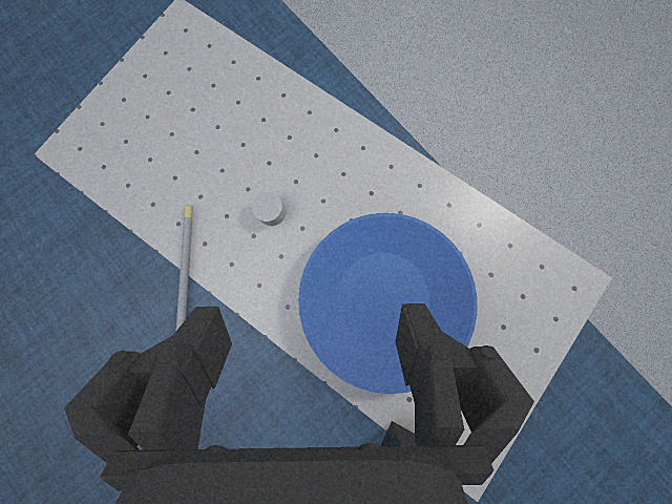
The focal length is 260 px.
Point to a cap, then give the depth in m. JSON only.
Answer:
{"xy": [269, 209], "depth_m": 0.226}

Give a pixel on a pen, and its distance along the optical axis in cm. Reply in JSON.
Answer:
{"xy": [185, 266], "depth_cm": 23.3}

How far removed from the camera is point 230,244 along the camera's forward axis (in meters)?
0.241

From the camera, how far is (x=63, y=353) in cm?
23.1

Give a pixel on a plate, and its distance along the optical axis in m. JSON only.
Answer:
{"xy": [374, 291], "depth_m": 0.228}

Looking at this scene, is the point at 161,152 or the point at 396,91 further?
the point at 396,91

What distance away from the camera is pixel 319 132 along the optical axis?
0.254 m

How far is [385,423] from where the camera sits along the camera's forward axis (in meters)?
0.218

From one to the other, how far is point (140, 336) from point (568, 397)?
37.4cm

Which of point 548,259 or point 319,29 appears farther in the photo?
point 319,29

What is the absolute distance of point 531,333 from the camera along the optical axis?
0.225m

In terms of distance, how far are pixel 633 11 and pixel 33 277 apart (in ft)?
8.009

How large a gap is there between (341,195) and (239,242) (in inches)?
4.12

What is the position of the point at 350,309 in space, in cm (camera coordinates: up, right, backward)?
(-5.0, 1.2, -22.7)

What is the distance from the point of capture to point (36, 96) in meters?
0.266

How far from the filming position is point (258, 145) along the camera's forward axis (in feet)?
0.832

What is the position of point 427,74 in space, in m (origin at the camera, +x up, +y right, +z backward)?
(0.891, 0.460, -1.295)

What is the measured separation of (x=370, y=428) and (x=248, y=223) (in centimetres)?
21.0

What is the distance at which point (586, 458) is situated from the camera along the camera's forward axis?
0.211 meters
